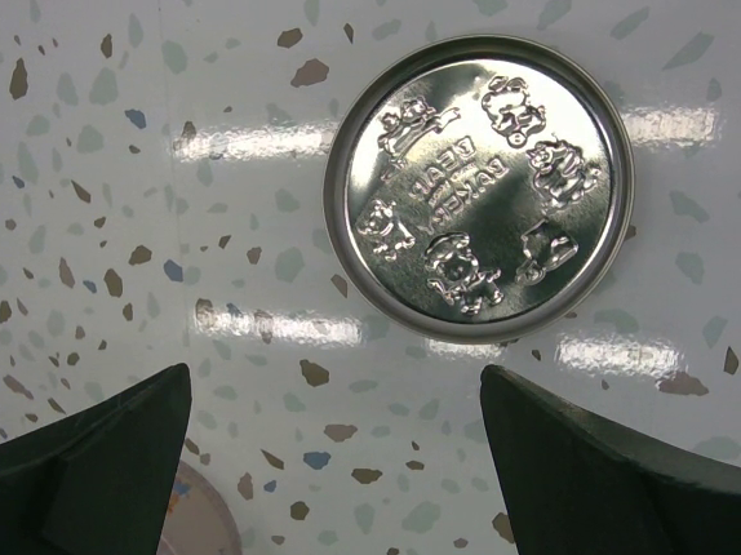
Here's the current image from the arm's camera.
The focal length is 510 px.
For a two-finger grasp, how wide is the round tin at pixel (479,180)?
A: 0.14 m
B: 0.06 m
A
From this vantage point, how far off is the round tin at pixel (479,180)?
A: 0.04 m
B: 0.07 m
C: 0.13 m
D: 0.24 m
D
